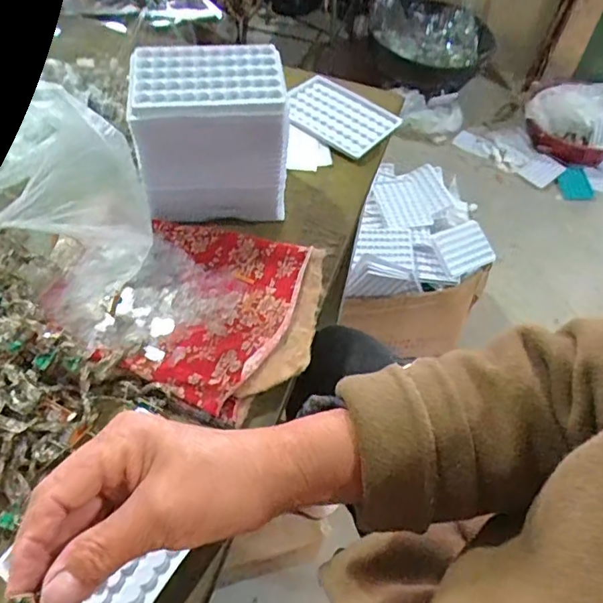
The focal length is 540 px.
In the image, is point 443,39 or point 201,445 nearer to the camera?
point 201,445

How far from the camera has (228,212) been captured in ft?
1.684

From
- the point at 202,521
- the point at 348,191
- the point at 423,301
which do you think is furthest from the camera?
the point at 423,301

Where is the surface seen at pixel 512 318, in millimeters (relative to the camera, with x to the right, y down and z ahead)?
(594, 48, 1506)

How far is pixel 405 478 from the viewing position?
0.277 m

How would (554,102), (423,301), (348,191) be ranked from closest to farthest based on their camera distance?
(348,191) → (423,301) → (554,102)

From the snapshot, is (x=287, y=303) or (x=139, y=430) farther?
(x=287, y=303)

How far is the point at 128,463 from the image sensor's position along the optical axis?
0.248m

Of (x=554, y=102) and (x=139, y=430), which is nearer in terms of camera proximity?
(x=139, y=430)

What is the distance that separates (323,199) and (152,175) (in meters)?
0.174

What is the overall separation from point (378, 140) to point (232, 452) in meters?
0.450

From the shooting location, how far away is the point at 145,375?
407mm

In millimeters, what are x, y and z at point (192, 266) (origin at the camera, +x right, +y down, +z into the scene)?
(-96, -31, 474)

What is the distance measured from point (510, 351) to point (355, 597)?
0.711 feet

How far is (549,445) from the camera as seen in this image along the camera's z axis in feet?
0.941

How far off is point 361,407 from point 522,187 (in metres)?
1.627

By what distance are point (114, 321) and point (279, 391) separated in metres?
0.141

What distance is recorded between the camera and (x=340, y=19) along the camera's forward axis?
185.0 centimetres

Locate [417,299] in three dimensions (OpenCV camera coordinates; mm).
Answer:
(220, -4, 1013)

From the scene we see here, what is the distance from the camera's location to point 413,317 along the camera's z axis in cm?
107.6

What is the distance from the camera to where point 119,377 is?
413 mm

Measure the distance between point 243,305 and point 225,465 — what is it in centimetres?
21.3

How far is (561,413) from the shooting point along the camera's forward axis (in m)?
0.293
